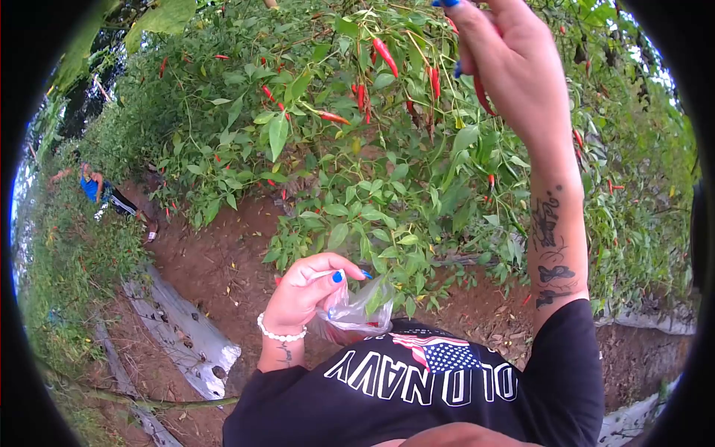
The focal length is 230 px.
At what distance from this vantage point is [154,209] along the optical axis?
7.507 ft

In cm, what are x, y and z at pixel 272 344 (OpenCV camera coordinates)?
(-12.3, 15.2, 27.5)

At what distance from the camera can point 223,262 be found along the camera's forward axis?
1.700 metres

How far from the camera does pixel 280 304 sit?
234 mm

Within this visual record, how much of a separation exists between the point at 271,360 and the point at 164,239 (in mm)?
2830

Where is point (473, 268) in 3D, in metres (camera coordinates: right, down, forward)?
(0.715, 0.211, 1.324)

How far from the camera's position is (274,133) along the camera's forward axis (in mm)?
211

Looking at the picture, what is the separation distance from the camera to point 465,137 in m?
0.210

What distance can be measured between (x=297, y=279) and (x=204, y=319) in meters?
1.683

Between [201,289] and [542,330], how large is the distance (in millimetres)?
2103

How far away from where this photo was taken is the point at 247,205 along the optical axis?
1.752 meters

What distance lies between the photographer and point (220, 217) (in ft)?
6.015

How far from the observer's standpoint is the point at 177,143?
1.237 ft

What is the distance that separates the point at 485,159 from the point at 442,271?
0.544m

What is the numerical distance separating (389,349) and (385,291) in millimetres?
97

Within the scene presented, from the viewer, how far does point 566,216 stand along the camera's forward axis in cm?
11.8

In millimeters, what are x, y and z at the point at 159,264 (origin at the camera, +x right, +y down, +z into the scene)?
(-2055, 301, 1631)

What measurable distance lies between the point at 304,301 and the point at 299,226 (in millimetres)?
295
